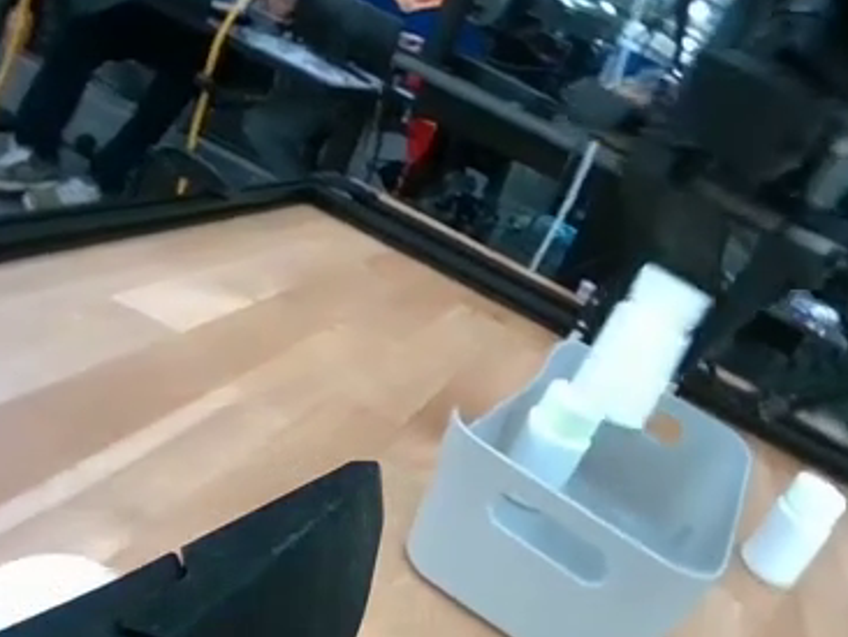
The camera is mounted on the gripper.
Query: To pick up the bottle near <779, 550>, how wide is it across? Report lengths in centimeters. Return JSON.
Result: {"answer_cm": 4.0}
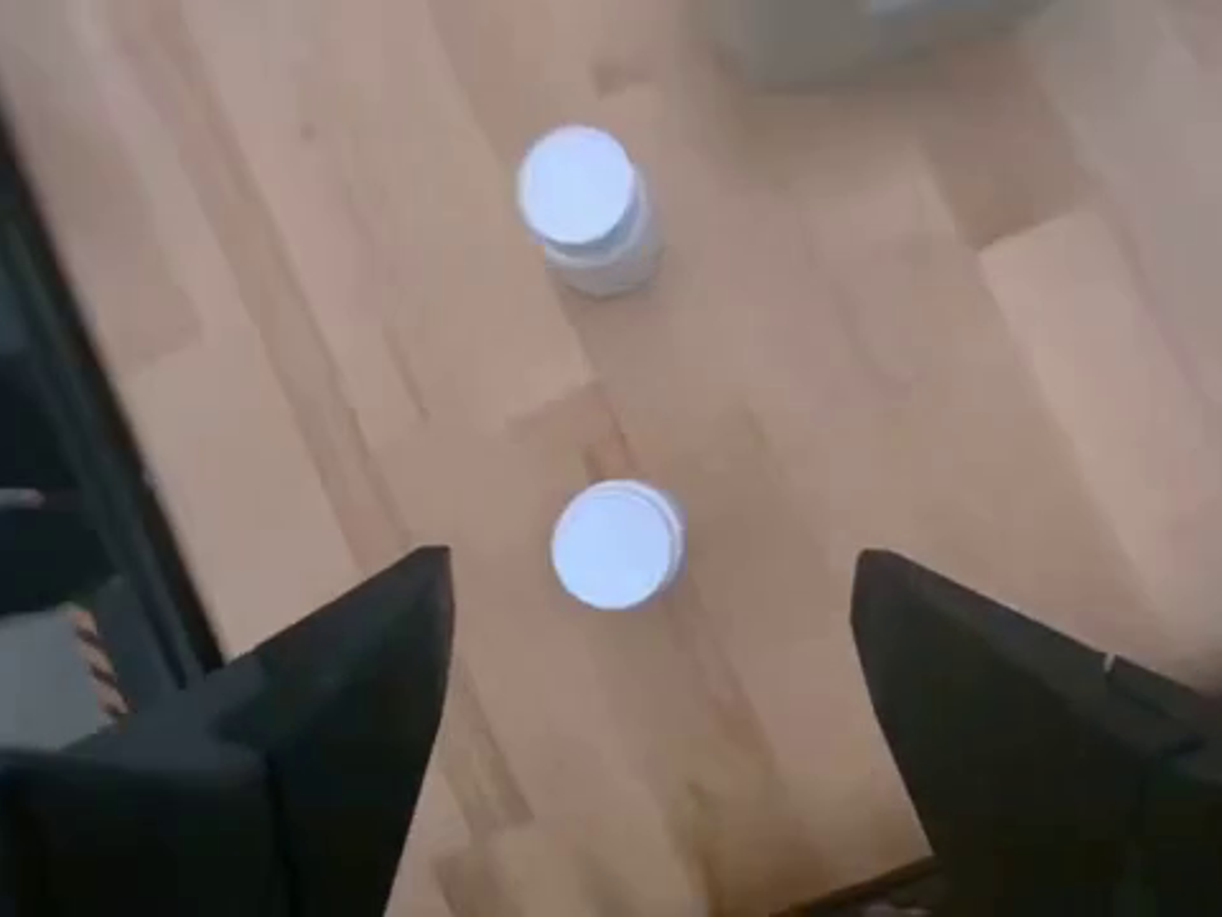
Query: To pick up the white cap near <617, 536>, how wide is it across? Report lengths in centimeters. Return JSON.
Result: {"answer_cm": 3.6}
